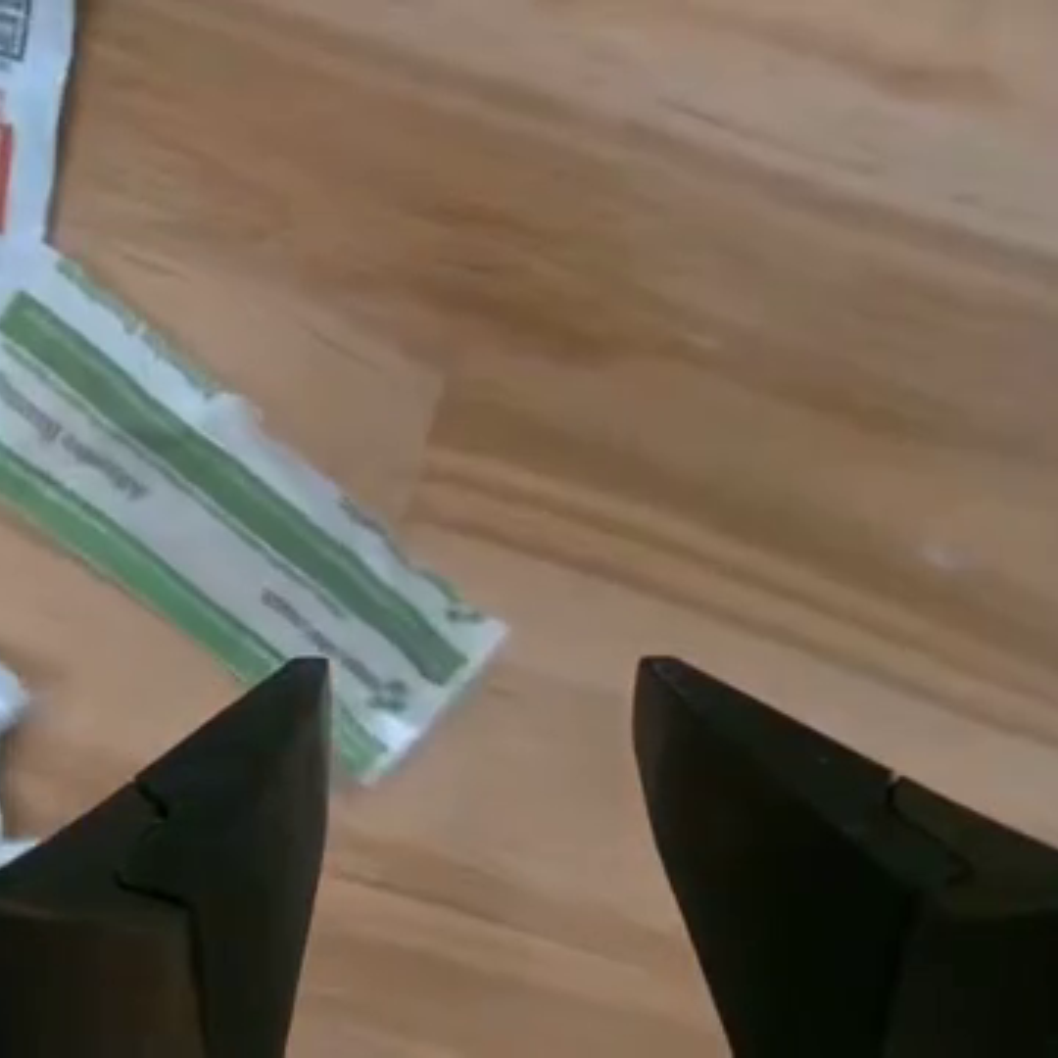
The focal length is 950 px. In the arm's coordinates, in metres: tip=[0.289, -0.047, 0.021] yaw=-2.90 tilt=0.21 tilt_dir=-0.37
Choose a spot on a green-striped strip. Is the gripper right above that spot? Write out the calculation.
Green-striped strip: pixel (195, 506)
Going straight down, the gripper lands at: (517, 603)
Error right in the image ~ -0.047 m
Error up in the image ~ 0.014 m
Image right, in the arm's axes = (cos(yaw), sin(yaw)) = (cos(-2.90), sin(-2.90)) = (-0.971, -0.239)
Image up, in the arm's axes = (-sin(yaw), cos(yaw)) = (0.239, -0.971)
Move = error right * image right + error up * image up = -0.047 * (-0.971, -0.239) + 0.014 * (0.239, -0.971) = (0.049, -0.002) m
Goal = tip + move = (0.289, -0.047) + (0.049, -0.002) = (0.338, -0.049) m
Length of the move = sqrt(0.049**2 + (-0.002)**2) = 0.049 m
Lined up (within 0.02 m)? 0.049 >= 0.02, so no
